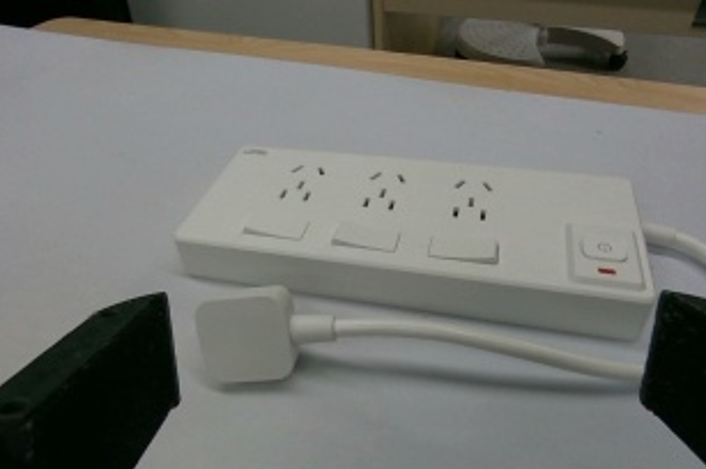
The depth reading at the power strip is 8.9 inches.
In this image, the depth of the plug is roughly 7.5 inches.
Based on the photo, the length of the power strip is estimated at 8.2 inches.
